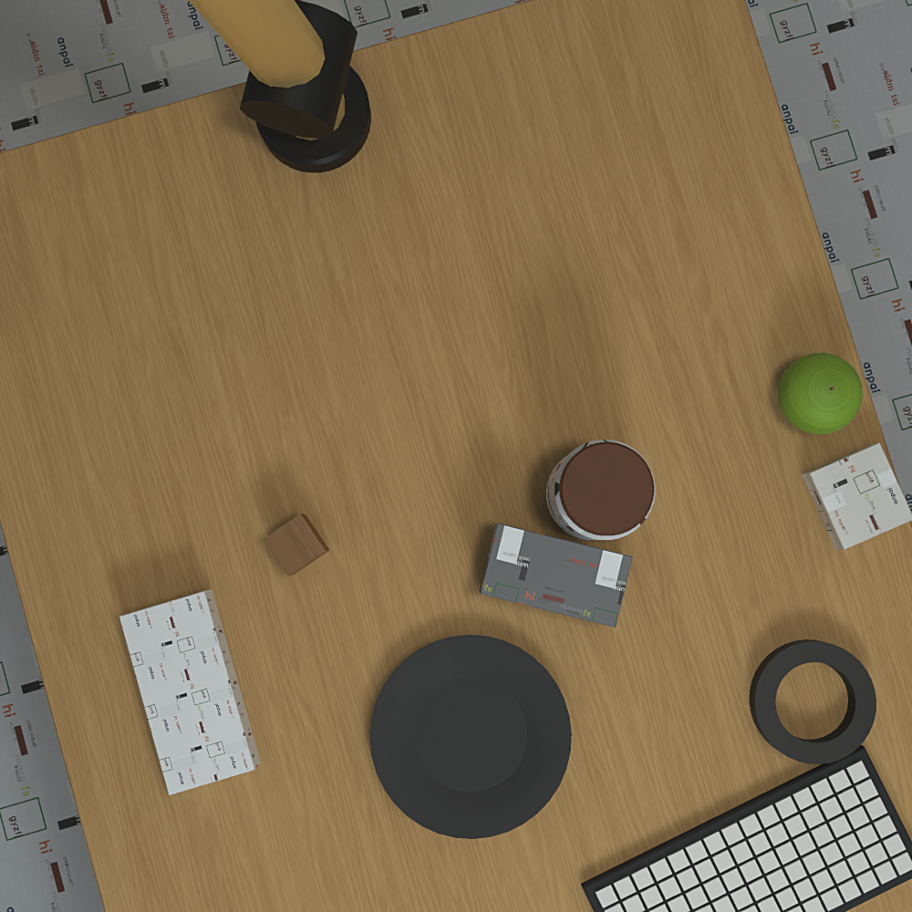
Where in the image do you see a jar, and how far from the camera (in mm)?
(601,491), 1113 mm

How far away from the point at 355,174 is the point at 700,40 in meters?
0.371

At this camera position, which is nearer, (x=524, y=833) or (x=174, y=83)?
(x=524, y=833)

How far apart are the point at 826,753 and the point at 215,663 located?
0.583 meters

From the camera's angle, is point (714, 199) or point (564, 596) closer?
point (564, 596)

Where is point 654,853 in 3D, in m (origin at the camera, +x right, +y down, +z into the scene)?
(0.188, 0.377, 1.212)

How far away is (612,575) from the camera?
1.173 meters

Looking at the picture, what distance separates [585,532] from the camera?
3.699 ft

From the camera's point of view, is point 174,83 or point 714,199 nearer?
point 714,199

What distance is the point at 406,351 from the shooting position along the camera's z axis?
125.9cm

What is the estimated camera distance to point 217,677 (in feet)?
3.936

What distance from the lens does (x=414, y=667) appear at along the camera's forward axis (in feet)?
4.016

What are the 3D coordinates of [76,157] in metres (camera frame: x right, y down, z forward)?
(-0.378, -0.298, 1.272)

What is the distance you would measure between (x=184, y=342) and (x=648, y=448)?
1.537ft

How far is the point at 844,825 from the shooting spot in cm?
121.0

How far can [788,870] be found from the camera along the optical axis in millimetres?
1208

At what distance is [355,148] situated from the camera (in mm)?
1248

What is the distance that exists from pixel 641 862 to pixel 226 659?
0.438 metres
